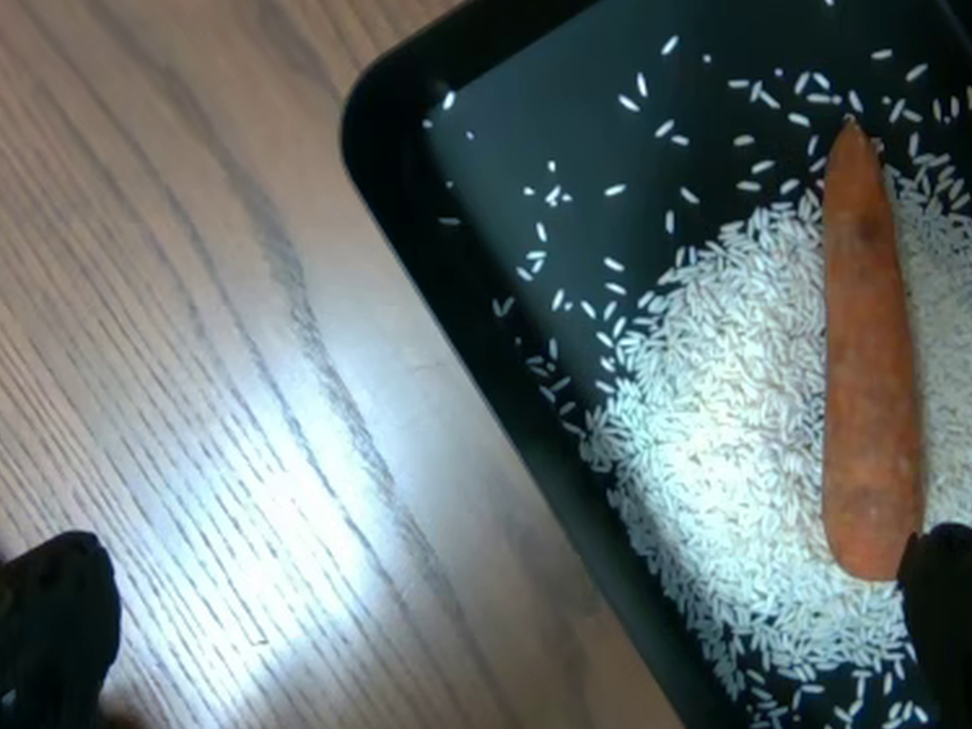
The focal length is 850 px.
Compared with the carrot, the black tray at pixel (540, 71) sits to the left in the photo.
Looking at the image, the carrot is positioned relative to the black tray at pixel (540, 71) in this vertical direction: down.
